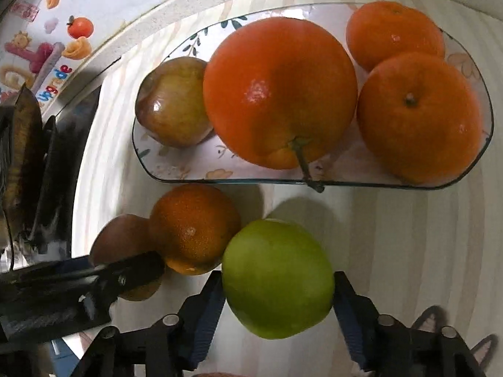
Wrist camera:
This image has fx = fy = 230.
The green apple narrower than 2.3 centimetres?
No.
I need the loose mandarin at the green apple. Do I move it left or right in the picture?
Right.
